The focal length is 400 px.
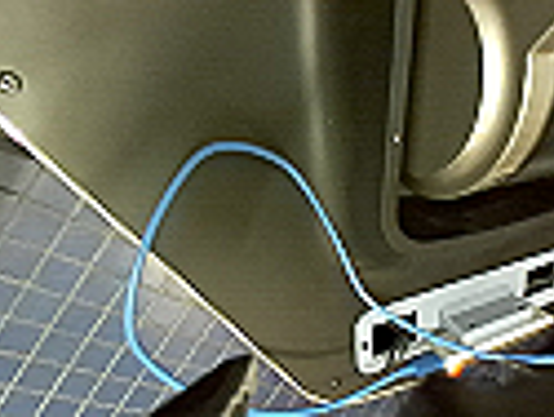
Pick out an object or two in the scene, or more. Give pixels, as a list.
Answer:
- blue cable (144, 255)

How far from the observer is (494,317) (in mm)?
292

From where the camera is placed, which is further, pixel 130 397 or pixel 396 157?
pixel 130 397

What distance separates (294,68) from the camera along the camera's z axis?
0.708ft

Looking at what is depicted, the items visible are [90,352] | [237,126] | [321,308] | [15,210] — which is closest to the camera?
[237,126]

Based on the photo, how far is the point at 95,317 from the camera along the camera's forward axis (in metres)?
0.568

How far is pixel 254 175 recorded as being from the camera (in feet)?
0.734

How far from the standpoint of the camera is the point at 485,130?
17.1cm

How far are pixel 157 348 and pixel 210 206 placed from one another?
1.585 feet

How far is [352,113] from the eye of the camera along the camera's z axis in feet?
0.721

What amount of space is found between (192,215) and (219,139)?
0.042 metres

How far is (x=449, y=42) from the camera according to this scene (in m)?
0.177

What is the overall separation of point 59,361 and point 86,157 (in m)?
0.501

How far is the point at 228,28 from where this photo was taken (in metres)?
0.200

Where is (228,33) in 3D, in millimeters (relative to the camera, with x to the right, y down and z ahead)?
(-24, -86, 200)

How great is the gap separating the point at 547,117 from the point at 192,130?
16.4 centimetres

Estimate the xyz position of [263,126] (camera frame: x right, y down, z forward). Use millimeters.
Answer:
(-7, -45, 219)

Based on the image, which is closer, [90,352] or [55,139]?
[55,139]
